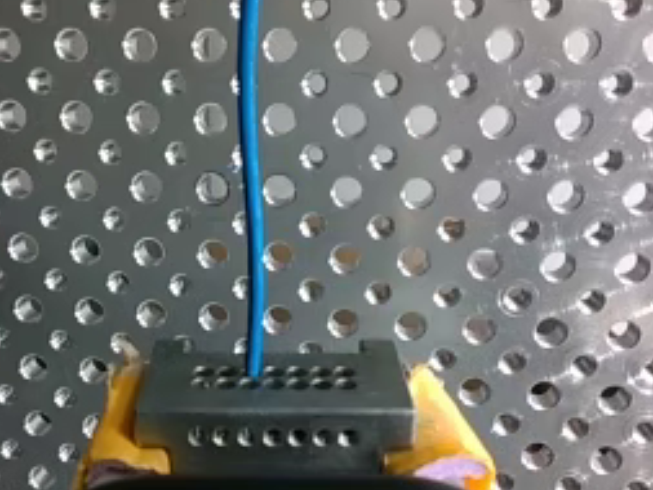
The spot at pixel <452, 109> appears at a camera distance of 222 mm.
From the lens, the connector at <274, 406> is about 112 mm away.
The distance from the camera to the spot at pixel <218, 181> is 229 mm.
